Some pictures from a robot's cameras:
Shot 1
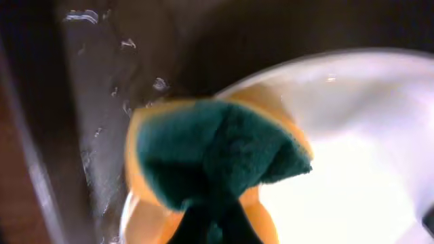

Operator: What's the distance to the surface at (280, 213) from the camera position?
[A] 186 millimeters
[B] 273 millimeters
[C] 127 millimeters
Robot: C
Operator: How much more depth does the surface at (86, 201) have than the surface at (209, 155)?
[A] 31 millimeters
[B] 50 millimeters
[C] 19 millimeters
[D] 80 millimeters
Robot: A
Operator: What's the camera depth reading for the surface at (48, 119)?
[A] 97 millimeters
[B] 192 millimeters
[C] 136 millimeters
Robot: A
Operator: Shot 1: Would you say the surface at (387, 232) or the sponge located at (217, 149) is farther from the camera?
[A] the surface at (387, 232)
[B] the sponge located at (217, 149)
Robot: A
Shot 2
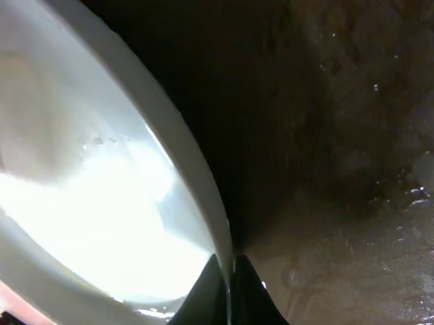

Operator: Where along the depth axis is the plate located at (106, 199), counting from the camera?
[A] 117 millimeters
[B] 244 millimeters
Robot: A
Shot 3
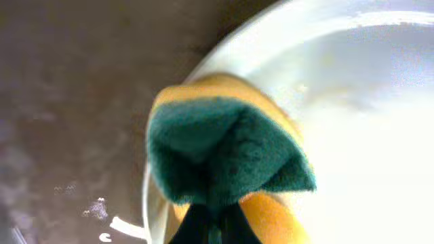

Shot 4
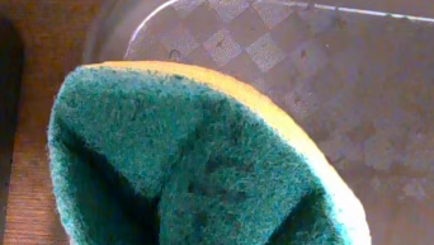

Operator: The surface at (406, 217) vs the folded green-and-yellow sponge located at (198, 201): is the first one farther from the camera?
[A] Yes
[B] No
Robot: A
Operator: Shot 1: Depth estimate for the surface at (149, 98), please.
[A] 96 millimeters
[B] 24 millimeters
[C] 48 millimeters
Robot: A
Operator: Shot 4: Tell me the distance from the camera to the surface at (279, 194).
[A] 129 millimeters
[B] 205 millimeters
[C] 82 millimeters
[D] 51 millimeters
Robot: C
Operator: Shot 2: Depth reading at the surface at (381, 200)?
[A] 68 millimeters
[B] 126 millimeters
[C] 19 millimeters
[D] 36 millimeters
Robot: A
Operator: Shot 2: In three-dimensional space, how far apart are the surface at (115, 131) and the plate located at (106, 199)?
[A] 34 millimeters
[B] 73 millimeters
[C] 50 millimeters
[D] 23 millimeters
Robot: A
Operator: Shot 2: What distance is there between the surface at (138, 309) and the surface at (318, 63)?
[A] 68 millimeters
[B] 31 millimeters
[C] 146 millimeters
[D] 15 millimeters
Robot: C
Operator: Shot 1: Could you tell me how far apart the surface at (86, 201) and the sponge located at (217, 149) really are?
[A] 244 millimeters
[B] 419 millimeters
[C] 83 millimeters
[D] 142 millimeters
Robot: C
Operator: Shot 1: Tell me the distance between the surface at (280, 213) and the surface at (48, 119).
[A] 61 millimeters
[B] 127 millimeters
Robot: B
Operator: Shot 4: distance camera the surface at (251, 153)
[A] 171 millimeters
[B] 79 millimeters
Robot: B
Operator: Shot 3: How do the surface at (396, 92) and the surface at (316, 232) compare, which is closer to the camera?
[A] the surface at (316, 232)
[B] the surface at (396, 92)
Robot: B
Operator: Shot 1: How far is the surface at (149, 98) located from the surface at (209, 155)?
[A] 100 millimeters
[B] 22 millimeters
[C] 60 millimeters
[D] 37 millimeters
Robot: D
